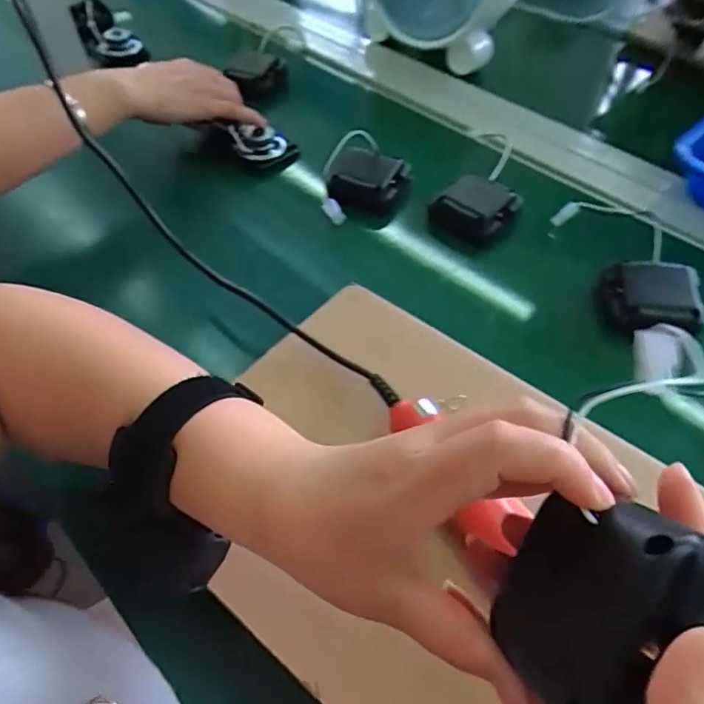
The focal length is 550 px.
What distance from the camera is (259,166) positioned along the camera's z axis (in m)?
0.583

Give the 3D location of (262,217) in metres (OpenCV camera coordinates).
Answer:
(-0.088, -0.132, 0.536)

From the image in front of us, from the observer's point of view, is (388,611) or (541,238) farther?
(541,238)

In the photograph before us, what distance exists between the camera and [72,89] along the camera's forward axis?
0.517 m

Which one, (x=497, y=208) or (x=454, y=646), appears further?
(x=497, y=208)

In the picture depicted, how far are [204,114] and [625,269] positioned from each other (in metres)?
0.431

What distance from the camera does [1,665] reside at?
20.2 centimetres

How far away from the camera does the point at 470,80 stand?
71.4 cm

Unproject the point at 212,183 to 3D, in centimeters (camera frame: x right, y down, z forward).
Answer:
(-14.9, -18.0, 58.4)

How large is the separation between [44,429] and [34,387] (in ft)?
0.073

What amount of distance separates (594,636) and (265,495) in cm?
12.5

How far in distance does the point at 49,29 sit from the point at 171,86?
20.8cm

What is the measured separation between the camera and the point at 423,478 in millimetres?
177

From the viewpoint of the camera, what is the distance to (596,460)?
0.189 metres

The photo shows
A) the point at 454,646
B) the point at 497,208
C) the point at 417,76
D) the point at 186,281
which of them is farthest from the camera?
the point at 417,76

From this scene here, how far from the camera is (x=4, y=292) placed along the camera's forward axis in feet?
0.958

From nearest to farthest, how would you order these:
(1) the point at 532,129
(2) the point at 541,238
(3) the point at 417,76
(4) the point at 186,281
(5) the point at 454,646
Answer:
(5) the point at 454,646 → (4) the point at 186,281 → (2) the point at 541,238 → (1) the point at 532,129 → (3) the point at 417,76

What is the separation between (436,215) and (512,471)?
405mm

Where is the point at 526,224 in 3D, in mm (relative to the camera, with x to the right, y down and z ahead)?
(185, -135, 578)

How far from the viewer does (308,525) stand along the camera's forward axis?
0.209 meters

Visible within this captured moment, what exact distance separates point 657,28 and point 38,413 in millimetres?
857

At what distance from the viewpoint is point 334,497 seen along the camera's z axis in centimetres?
20.1

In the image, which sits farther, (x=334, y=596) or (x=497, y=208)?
(x=497, y=208)
